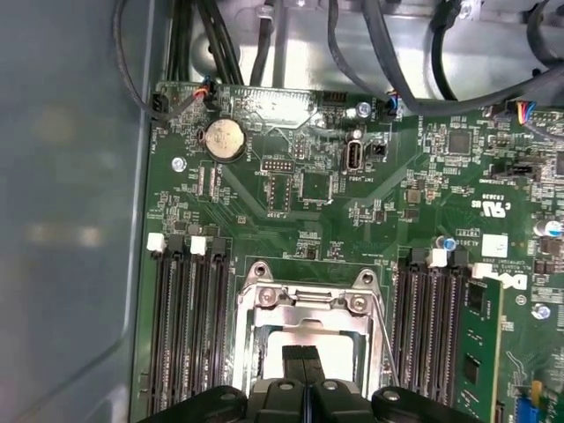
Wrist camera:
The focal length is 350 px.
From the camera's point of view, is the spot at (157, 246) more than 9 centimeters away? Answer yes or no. Yes.
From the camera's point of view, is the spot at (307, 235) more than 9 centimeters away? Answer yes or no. Yes.
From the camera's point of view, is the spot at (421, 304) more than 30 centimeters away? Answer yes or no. No.
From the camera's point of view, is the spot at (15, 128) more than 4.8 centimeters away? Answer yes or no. Yes.
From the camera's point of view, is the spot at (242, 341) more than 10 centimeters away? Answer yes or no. Yes.
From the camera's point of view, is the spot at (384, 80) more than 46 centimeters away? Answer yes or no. No.
